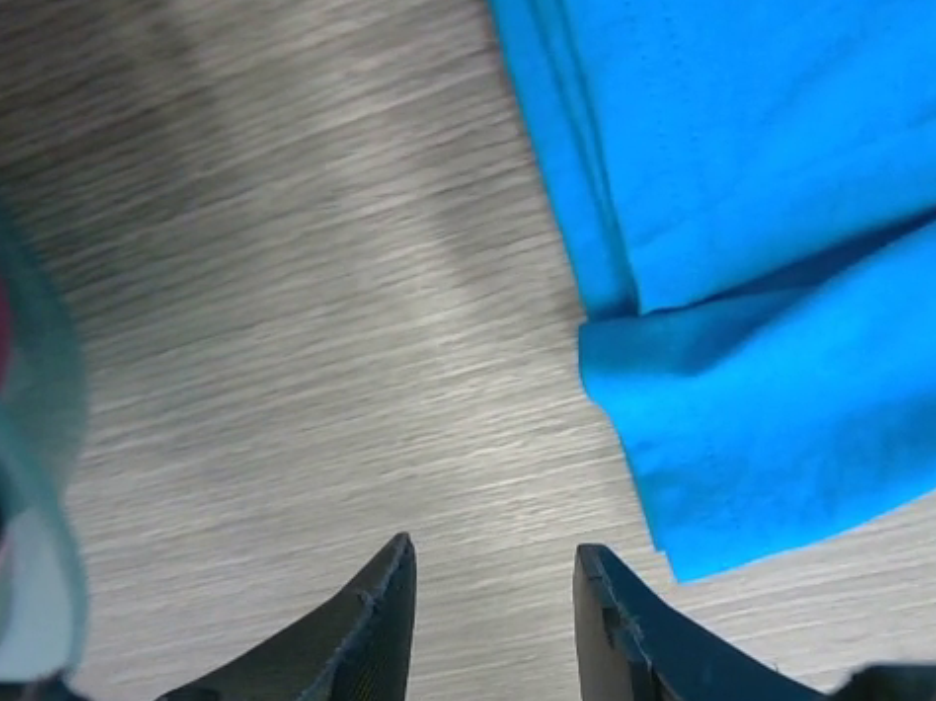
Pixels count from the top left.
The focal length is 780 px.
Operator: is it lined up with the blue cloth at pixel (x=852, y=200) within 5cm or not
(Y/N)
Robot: N
